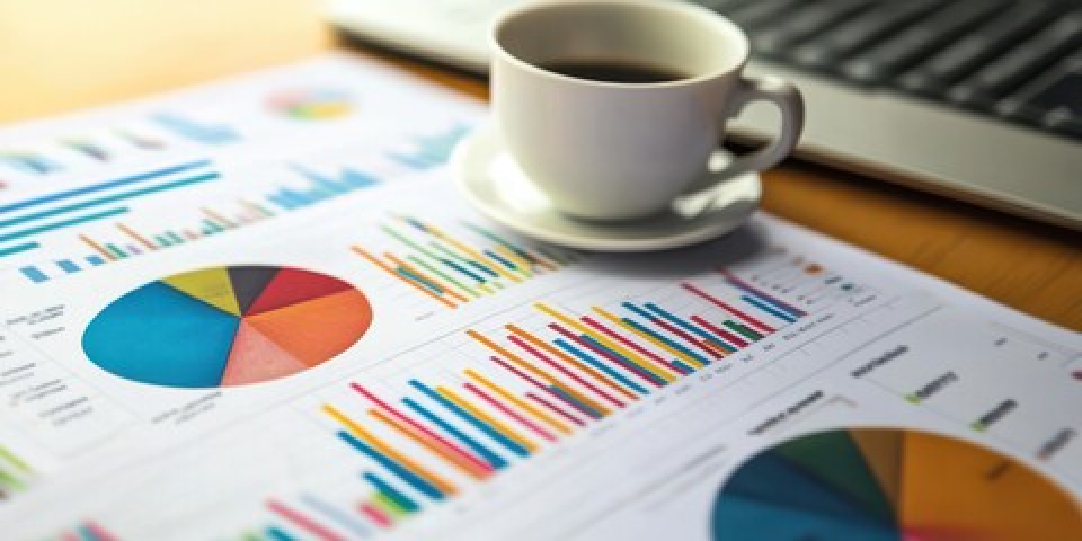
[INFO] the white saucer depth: 27.0 in.
